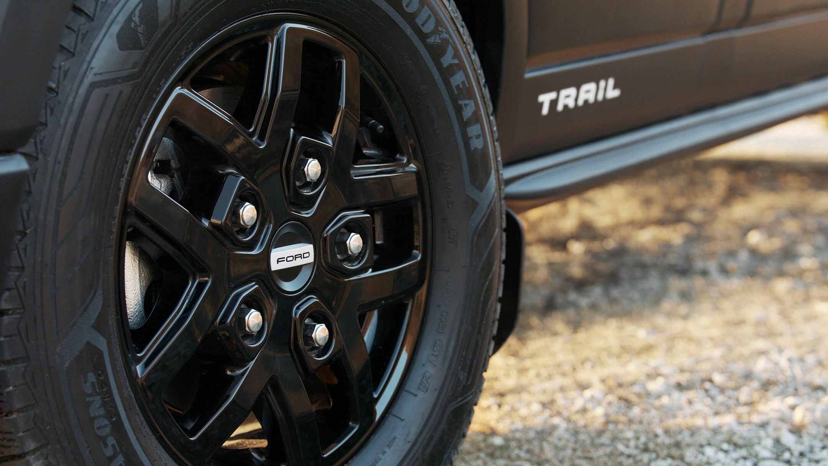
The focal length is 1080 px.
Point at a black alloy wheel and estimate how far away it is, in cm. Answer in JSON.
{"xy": [291, 211], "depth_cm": 98.2}
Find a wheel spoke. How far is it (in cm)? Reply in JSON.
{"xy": [284, 84], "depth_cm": 95.2}
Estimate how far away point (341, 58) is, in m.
1.004
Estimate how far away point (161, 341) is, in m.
0.905
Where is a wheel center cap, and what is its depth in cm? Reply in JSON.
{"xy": [292, 256], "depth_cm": 98.7}
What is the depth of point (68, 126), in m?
0.801
